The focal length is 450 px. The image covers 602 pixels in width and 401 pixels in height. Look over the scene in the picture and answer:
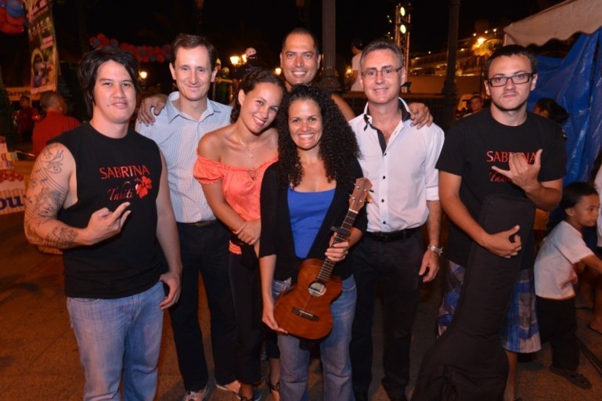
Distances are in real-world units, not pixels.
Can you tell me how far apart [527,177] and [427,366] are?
1.18 meters

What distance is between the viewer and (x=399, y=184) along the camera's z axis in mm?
2947

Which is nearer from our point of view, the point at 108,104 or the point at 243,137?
the point at 108,104

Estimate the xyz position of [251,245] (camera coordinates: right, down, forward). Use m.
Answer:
(-0.30, 0.27, 2.72)

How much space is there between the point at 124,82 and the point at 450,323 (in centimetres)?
230

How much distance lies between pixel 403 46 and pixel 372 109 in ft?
37.2

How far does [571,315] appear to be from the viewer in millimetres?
3406

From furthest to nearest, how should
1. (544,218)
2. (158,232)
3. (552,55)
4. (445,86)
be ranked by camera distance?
(445,86)
(552,55)
(544,218)
(158,232)

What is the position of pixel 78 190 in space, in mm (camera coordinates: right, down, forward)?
(-1057, -47, 2125)

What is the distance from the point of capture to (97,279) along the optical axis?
7.18 ft

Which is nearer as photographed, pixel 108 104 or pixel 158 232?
pixel 108 104

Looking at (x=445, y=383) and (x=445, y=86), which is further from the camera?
(x=445, y=86)

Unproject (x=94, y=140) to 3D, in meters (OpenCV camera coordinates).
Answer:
(-1.01, -0.29, 2.18)

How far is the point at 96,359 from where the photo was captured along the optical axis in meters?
2.19

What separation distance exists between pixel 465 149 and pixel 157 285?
6.42 ft

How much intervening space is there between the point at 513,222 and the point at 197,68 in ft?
6.96

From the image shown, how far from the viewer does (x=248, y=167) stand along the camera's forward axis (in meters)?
2.81

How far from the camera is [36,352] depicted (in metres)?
3.88

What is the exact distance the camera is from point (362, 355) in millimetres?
3113

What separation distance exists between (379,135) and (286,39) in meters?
1.14

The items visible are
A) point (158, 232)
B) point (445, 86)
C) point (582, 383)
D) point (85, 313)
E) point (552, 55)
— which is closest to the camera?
point (85, 313)

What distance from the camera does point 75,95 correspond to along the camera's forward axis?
15672 mm

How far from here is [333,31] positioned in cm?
645
